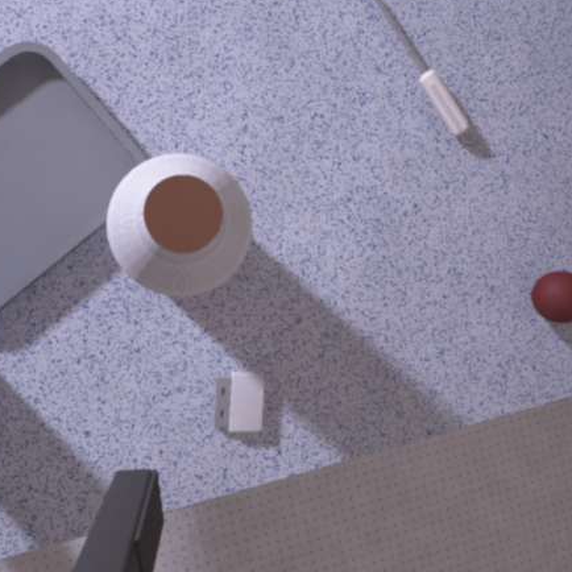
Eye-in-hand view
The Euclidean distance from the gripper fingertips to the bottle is thirteen centimetres.
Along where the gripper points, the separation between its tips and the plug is twenty-three centimetres.
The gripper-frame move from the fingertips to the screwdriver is ten centimetres to the right, five centimetres up and thirty-four centimetres forward.
